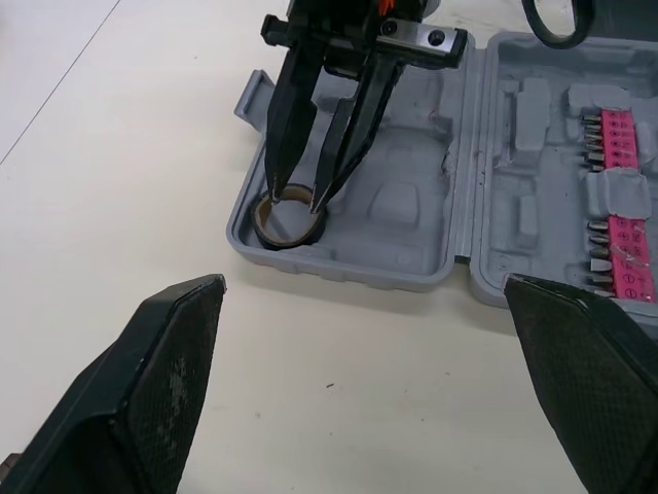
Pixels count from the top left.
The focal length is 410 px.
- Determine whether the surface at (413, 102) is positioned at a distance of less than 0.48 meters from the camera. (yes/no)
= Yes.
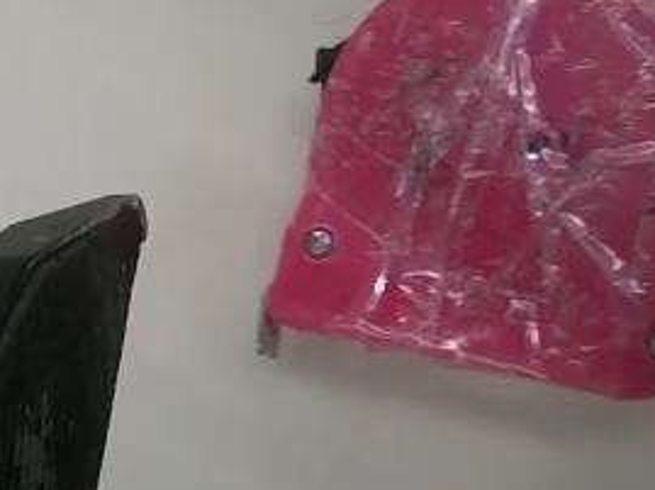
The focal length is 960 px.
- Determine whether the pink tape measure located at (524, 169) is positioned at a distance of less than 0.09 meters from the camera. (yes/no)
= No.
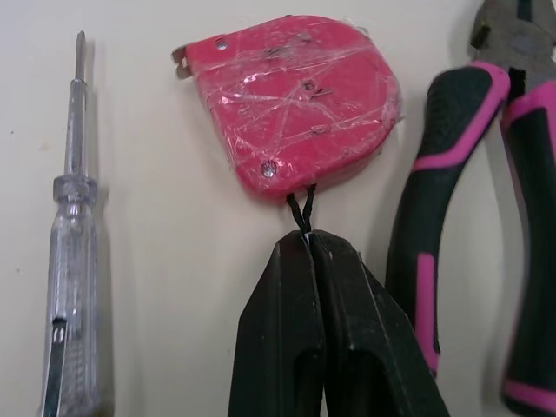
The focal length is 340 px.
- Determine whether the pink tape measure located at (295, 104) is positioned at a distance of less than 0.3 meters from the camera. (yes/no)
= Yes.
